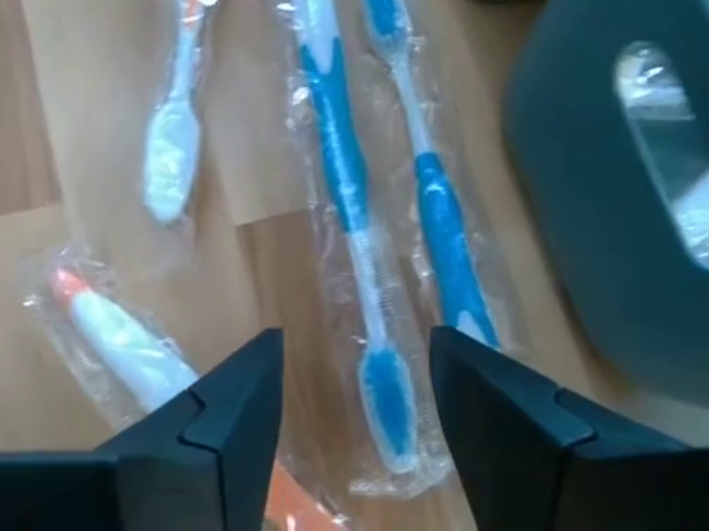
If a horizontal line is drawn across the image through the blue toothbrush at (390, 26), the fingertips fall below it.
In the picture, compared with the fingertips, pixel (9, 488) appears lower.
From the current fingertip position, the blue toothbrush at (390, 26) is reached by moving 0.013 m right, 0.072 m up and 0.081 m forward.
